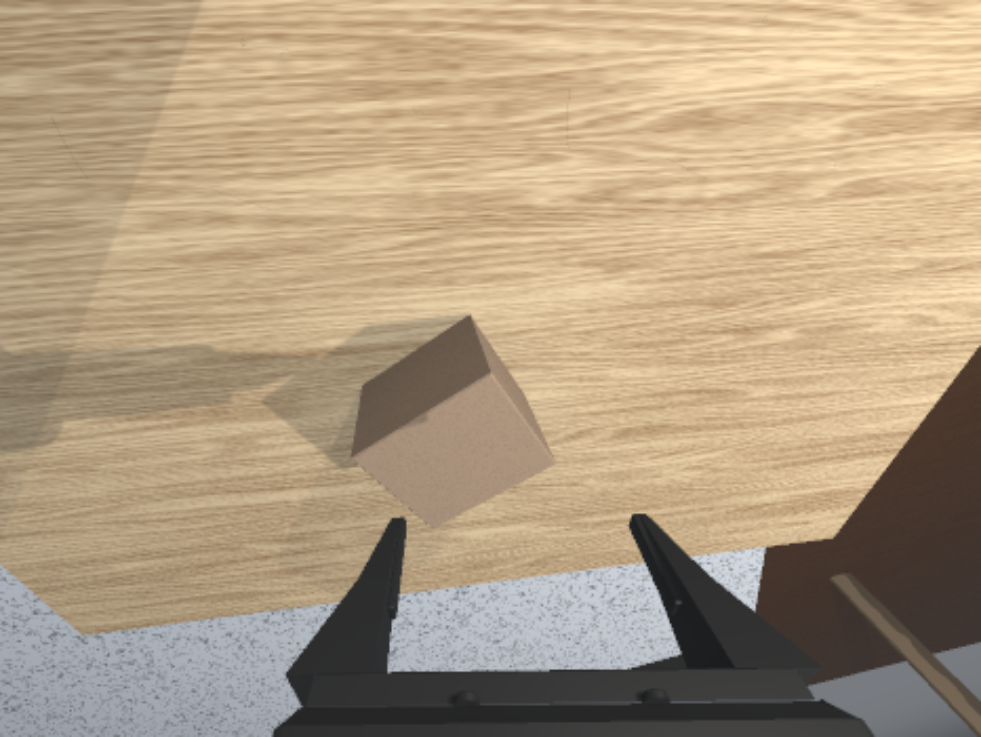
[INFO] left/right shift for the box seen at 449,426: 2.1 centimeters to the left.
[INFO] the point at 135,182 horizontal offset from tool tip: 15.4 centimeters to the left.
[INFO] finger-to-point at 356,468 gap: 17.5 centimeters.
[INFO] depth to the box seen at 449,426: 17.8 centimeters.
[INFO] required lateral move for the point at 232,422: Left.
